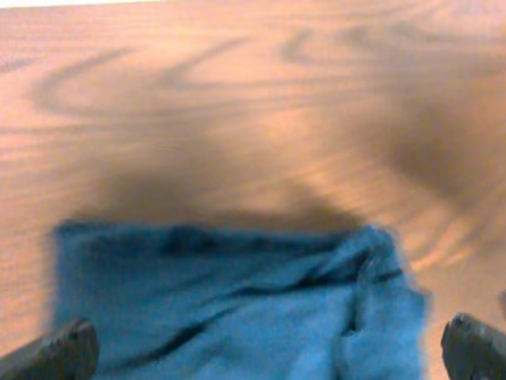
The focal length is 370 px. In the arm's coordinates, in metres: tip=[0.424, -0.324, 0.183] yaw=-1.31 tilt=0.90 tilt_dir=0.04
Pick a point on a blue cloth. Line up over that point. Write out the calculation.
Blue cloth: pixel (249, 320)
Spot straight below the gripper: (200, 354)
Error right in the image ≈ 0.031 m
Error up in the image ≈ 0.023 m
Image right, in the arm's axes = (cos(yaw), sin(yaw)) = (cos(-1.31), sin(-1.31)) = (0.258, -0.966)
Image up, in the arm's axes = (-sin(yaw), cos(yaw)) = (0.966, 0.258)
Move = error right * image right + error up * image up = 0.031 * (0.258, -0.966) + 0.023 * (0.966, 0.258) = (0.030, -0.024) m
New position = tip + move = (0.424, -0.324) + (0.030, -0.024) = (0.454, -0.348) m
Distance to move = sqrt(0.030^2 + (-0.024)^2) = 0.038 m
Lined up to begin with (within 0.02 m)? 0.038 >= 0.02, so no
